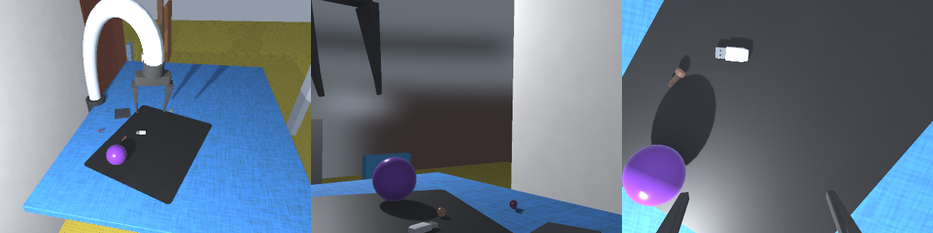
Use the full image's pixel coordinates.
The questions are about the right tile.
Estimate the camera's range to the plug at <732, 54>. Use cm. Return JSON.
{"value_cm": 27.4}
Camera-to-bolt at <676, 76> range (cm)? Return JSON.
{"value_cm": 27.8}
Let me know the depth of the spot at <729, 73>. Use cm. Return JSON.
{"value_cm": 28.6}
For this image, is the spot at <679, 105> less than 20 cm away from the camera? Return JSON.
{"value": false}
